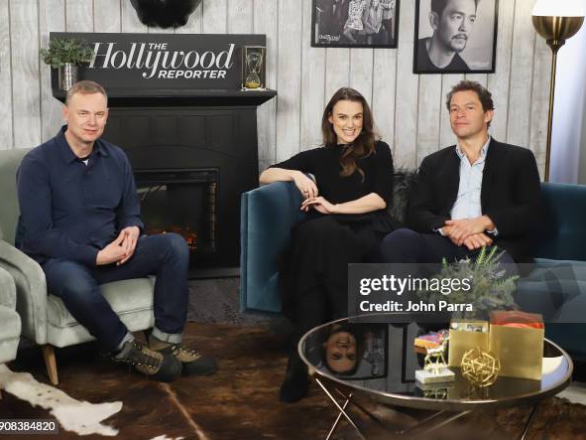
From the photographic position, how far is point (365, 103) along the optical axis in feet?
12.4

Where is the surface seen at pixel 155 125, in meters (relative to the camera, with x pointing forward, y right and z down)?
(4.70, -0.71, -0.49)

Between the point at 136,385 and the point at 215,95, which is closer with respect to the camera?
the point at 136,385

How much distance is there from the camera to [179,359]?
3473mm

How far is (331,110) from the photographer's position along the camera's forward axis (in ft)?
12.5

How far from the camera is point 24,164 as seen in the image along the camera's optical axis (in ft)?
11.1

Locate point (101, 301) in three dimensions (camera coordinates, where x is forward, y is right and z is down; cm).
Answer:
(324, -68, 29)

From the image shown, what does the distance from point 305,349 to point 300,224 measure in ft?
3.42

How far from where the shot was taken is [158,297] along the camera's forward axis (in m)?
3.45

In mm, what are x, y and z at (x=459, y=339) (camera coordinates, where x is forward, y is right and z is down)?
(2508, 458, 327)

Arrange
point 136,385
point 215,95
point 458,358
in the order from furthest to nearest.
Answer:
point 215,95 → point 136,385 → point 458,358

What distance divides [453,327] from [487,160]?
1397 mm

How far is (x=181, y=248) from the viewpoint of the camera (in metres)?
3.48

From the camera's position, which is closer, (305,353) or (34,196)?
(305,353)

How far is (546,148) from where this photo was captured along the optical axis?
5.19 metres

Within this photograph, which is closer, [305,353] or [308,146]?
[305,353]

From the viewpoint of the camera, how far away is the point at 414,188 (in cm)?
391

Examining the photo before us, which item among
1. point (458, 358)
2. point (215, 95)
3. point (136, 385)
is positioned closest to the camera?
point (458, 358)

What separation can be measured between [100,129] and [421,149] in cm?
235

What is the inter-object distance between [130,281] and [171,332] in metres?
0.25

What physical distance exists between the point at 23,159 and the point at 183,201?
5.09ft

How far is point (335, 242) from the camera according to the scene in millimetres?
3471

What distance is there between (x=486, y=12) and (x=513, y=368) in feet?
10.3
